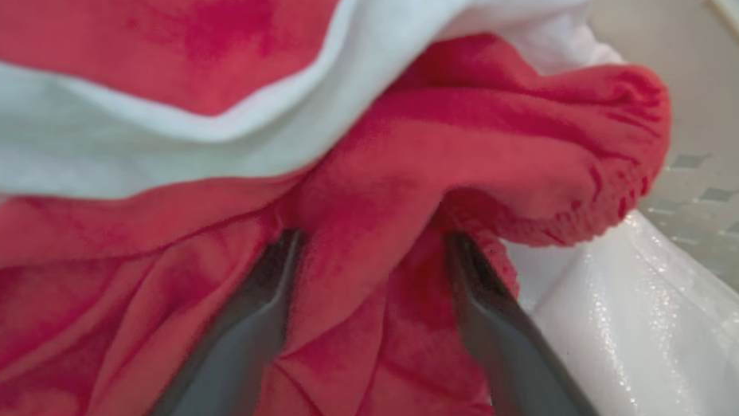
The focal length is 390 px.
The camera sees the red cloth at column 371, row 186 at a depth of 3.2 inches.
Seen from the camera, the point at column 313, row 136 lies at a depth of 3.0 inches.
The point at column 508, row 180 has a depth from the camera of 3.1 inches.
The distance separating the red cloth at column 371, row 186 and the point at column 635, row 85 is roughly 2.4 inches.
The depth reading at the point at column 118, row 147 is 2.7 inches.
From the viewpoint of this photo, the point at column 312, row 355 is 3.6 inches away.
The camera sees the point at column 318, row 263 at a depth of 3.5 inches.
